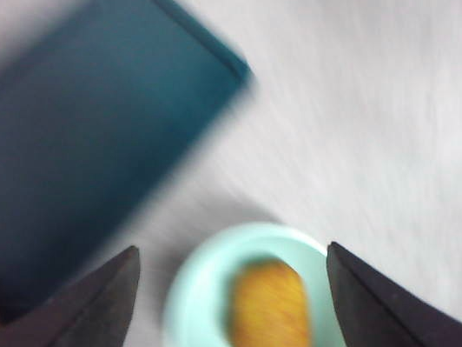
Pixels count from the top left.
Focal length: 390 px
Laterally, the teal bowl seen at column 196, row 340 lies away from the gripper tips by 28 mm to the left.
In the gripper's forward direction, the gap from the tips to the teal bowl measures 109 mm.
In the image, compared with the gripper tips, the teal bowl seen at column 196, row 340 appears lower.
